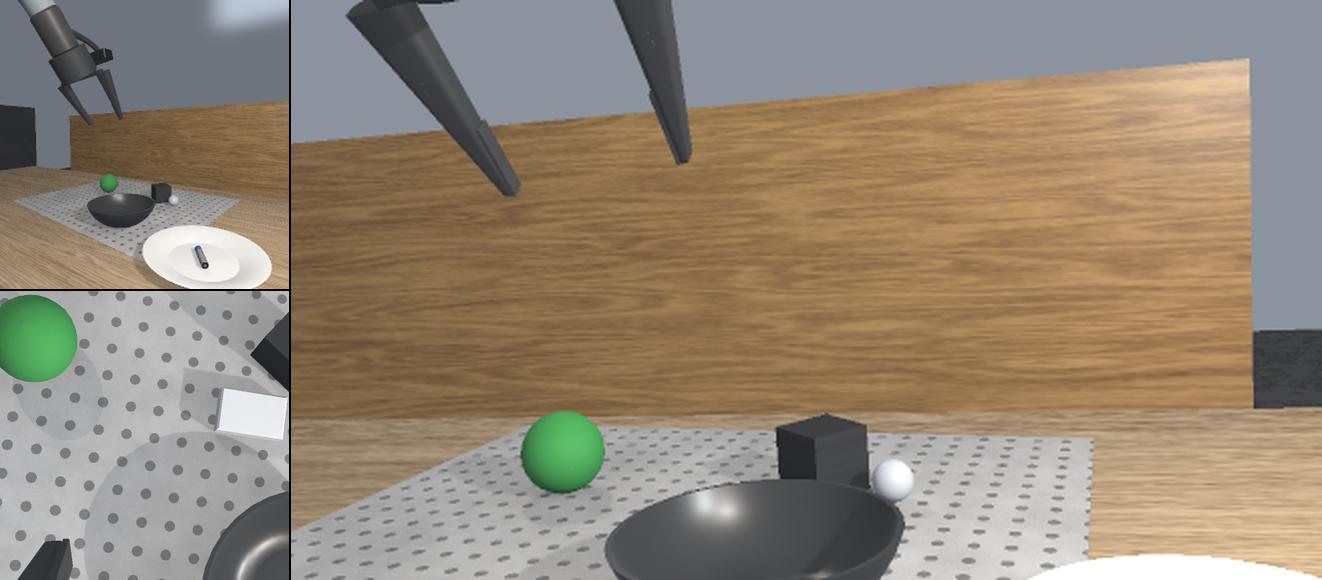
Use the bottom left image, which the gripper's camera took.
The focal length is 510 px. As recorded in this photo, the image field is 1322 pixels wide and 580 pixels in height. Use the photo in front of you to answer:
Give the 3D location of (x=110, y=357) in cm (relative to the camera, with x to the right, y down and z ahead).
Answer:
(-2.5, -5.7, 37.2)

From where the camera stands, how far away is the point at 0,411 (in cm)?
36.6

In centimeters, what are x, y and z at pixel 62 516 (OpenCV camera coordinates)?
(-5.6, 5.6, 35.8)

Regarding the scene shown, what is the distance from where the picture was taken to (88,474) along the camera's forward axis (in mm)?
362

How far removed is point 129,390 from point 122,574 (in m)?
0.13

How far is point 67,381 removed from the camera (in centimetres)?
36.9

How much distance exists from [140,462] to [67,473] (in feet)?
0.17

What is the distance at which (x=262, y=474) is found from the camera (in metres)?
0.36

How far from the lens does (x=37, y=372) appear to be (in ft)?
1.08

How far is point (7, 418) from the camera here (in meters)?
0.36

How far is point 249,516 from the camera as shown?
325 mm

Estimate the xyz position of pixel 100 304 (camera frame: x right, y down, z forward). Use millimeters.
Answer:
(-32, -96, 376)

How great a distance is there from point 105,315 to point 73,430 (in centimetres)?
8.8

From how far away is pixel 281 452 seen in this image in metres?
0.37

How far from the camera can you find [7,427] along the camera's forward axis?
36.5 cm
